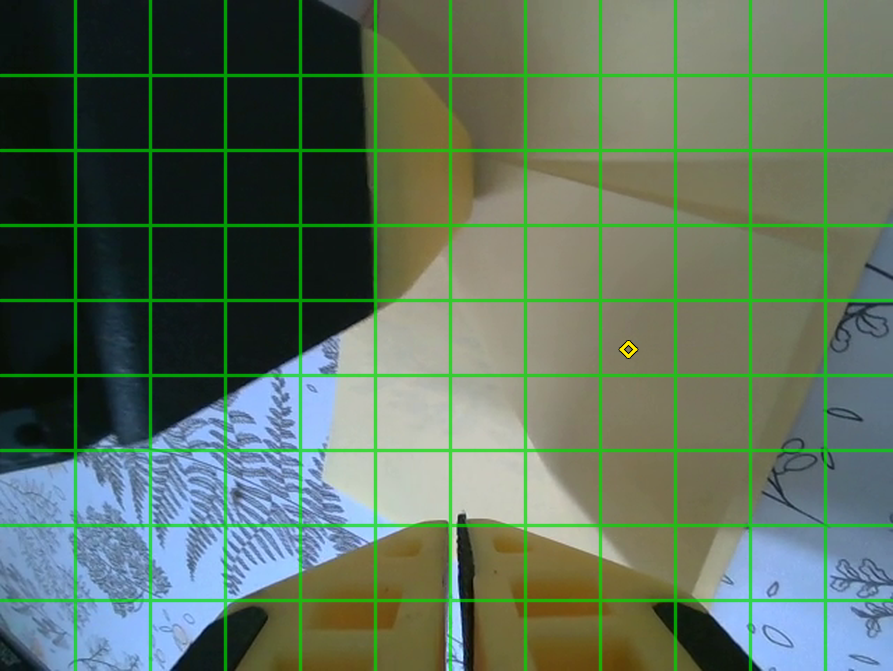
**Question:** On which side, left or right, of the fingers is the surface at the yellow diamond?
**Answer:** Right

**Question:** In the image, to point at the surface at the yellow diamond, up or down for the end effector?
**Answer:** Up

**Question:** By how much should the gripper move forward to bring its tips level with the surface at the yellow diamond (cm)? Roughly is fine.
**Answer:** 2 centimetres

